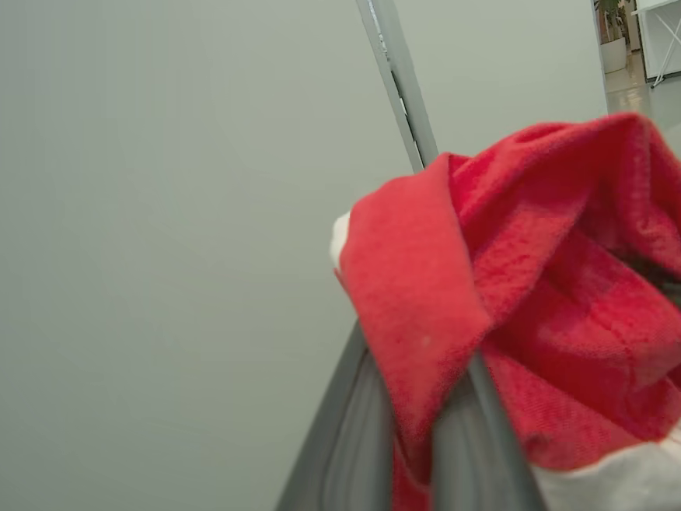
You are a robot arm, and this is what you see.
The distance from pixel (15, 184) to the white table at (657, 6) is 423cm.
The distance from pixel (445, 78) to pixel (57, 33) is 60cm.
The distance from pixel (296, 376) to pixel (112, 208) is 33cm.
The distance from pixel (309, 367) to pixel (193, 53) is 46cm.
